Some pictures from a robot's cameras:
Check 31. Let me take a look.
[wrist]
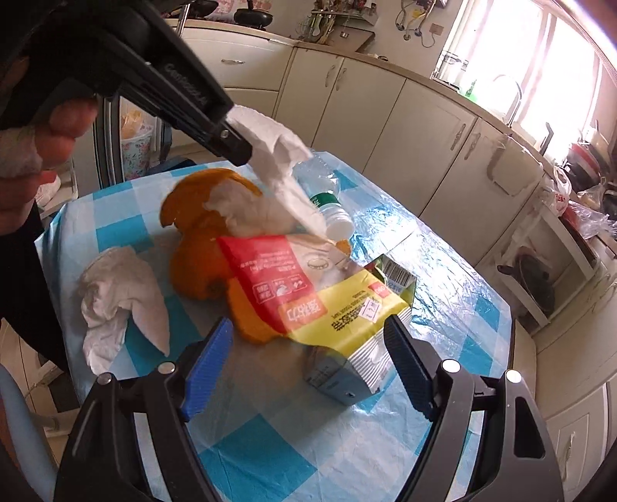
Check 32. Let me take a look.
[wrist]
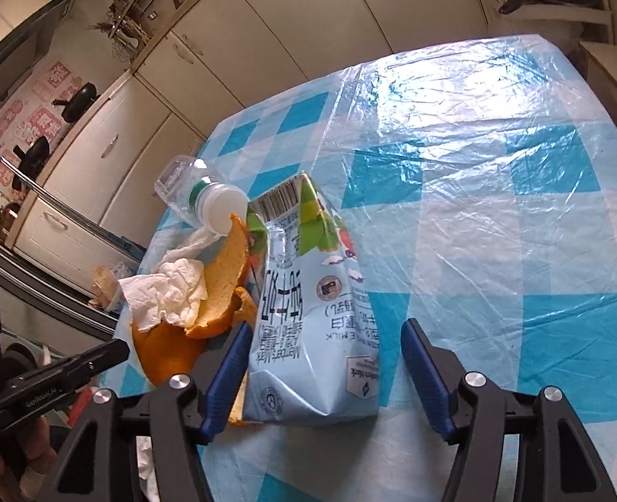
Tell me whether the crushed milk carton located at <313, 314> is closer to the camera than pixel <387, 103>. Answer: Yes
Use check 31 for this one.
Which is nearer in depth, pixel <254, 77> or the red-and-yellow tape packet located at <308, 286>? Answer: The red-and-yellow tape packet located at <308, 286>, I think.
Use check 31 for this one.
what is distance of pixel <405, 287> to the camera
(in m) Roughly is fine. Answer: Pixel <405, 287> sits about 0.20 meters away.
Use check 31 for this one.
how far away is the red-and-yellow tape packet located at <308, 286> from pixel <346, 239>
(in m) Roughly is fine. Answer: Straight line: 0.11 meters.
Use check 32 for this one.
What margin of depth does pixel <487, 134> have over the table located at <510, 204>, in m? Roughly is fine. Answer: Depth difference is 0.03 meters.
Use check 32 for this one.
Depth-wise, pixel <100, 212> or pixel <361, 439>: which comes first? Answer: Pretty sure it's pixel <361, 439>.
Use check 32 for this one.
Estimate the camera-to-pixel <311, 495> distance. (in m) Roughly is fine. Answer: I'd estimate 0.10 meters.
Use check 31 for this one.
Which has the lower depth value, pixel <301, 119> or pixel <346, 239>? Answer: Pretty sure it's pixel <346, 239>.
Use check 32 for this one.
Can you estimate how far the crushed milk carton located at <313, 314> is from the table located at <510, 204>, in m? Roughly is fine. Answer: Best guess: 0.11 meters.
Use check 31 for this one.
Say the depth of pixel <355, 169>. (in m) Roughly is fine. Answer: It's 1.17 meters away.
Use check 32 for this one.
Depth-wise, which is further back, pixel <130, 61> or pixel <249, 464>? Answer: The more distant is pixel <130, 61>.
